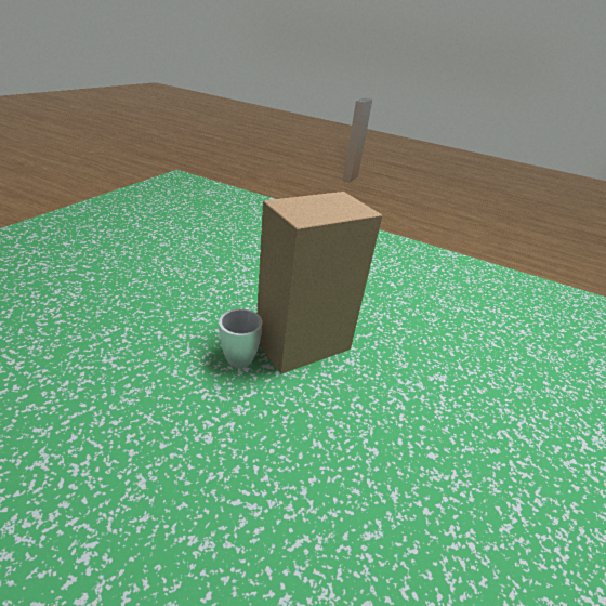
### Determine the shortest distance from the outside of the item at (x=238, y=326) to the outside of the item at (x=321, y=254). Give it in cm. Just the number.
0.9

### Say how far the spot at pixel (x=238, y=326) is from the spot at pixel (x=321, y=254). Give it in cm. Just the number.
15.4

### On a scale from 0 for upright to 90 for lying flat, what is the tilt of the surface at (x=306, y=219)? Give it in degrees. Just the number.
90

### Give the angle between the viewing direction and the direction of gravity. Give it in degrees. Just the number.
55

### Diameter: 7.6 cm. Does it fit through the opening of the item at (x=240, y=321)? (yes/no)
No.

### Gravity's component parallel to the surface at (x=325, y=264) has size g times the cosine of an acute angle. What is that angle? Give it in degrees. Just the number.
0

